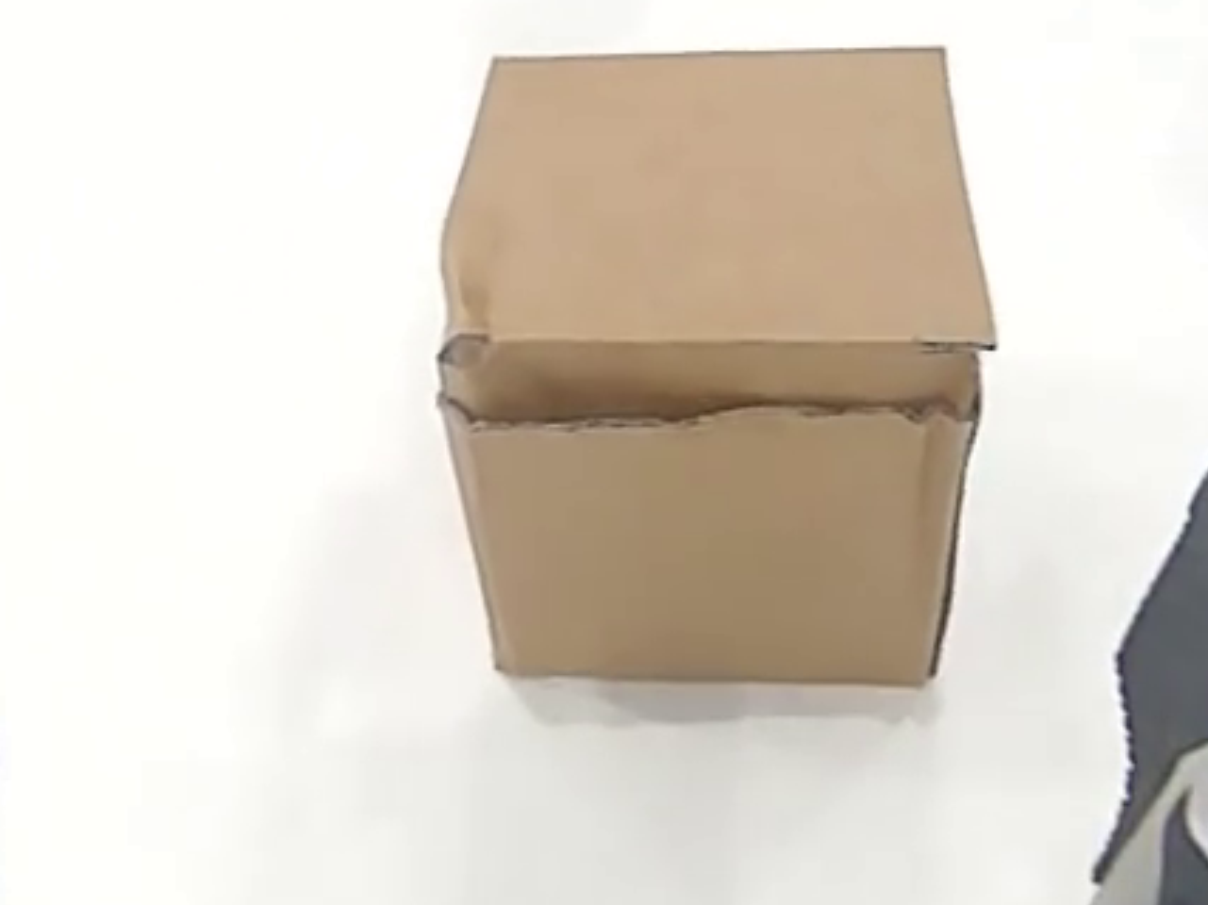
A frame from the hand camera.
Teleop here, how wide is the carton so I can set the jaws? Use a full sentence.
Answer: For the carton, the width is 7.6 cm.
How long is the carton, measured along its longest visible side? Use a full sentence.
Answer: The object referred to as the carton is roughly 11.1 cm long.
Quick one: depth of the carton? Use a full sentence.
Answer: As far as I can tell, the carton is 21.7 cm from the camera.
